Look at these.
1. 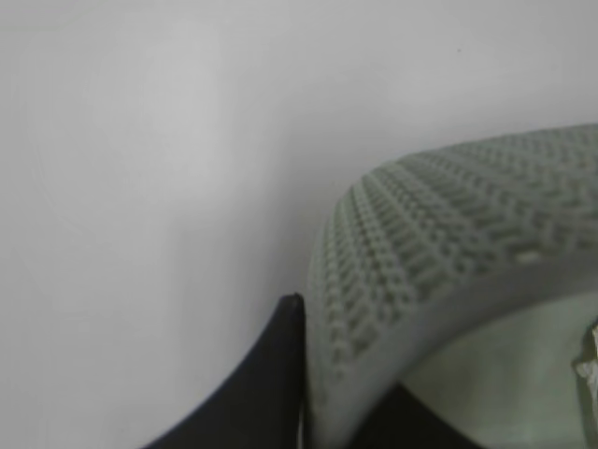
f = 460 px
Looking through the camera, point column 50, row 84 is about 21.9 centimeters away.
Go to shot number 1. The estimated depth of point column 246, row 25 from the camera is 21.6 centimeters.
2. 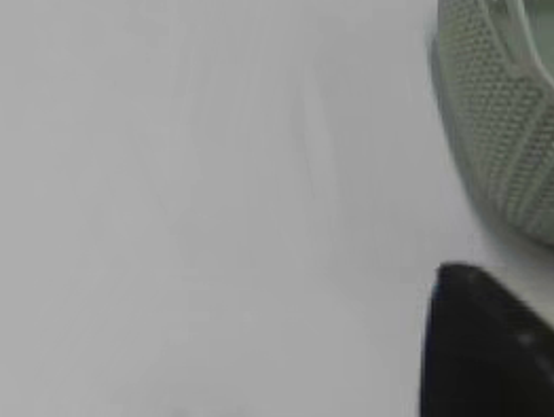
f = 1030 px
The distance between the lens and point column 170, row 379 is 36.0 centimeters.
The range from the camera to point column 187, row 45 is 43.6 centimeters.
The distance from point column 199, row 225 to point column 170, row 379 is 6.1 centimeters.
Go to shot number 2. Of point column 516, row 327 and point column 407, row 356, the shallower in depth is point column 516, row 327.
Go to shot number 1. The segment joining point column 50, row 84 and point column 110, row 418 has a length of 17.6 centimeters.
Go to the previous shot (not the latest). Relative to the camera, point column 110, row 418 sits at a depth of 25.1 centimeters.
